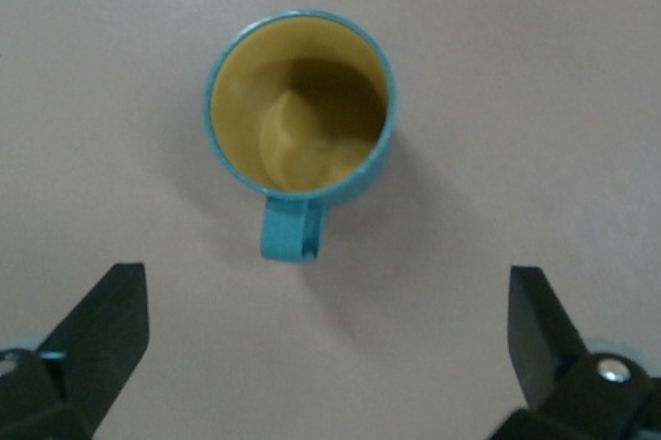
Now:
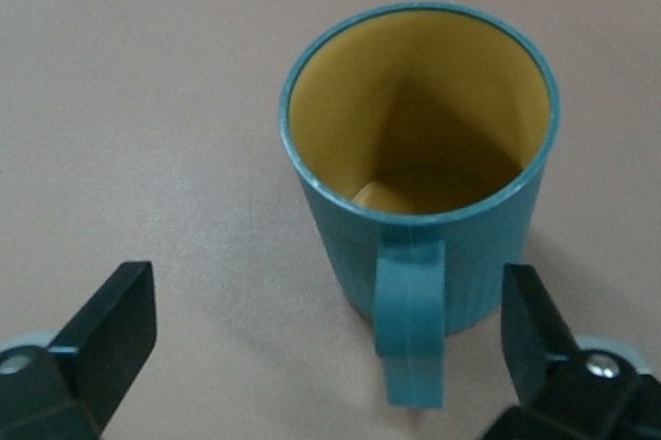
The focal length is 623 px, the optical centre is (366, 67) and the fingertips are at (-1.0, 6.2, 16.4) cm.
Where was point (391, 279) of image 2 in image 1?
[272, 224]
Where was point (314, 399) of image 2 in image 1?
[240, 242]
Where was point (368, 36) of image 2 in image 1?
[270, 29]
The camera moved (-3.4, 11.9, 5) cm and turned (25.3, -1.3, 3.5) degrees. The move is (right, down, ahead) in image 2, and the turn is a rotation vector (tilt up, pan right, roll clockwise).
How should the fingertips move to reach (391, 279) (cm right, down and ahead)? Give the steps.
Match in image 1: (272, 224)
Lens distortion: small
With the camera's turn undone = (272, 224) rotated by (-25.3, 1.3, -3.5) degrees = (287, 585)
Shift in y = 585 − 279 = 306 px
Pixels from centre = 585 − 67 = 518 px
Depth = (focal length × move down − pixels from centre × move ahead) ÷ shift = (623 × 11.9 − 518 × 5) ÷ 306 = (7413.7 − 2590) ÷ 306 = 4823.7 ÷ 306 = 15.8 cm
Right of the camera = (x − centre x) × depth ÷ focal length = (391 − 366) × 15.8 ÷ 623 = 0.6 cm
Down from the camera = (y − centre y) × depth ÷ focal length = (279 − 67) × 15.8 ÷ 623 = 5.4 cm
Offset = (right, down, depth) − fingertips = (0.6, 5.4, 15.8) − (-1.0, 6.2, 16.4) = (1.6, -0.8, -0.6) cm
Is that point where the fingertips would close? yes
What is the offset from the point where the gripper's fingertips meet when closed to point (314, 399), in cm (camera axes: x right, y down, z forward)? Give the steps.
Match in image 1: (240, 242)
Lens distortion: small
With the camera's turn undone = (240, 242) rotated by (-25.3, 1.3, -3.5) degrees = (246, 616)
Shift in y = 616 − 399 = 217 px
Pixels from centre = 616 − 67 = 549 px
Depth = (focal length × move down − pixels from centre × move ahead) ÷ shift = (623 × 11.9 − 549 × 5) ÷ 217 = (7413.7 − 2745) ÷ 217 = 4668.7 ÷ 217 = 21.5 cm
Right of the camera = (x − centre x) × depth ÷ focal length = (314 − 366) × 21.5 ÷ 623 = -1.8 cm
Down from the camera = (y − centre y) × depth ÷ focal length = (399 − 67) × 21.5 ÷ 623 = 11.5 cm
Offset = (right, down, depth) − fingertips = (-1.8, 11.5, 21.5) − (-1.0, 6.2, 16.4) = (-0.8, 5.3, 5.1) cm
Is that point where the fingertips would close? no
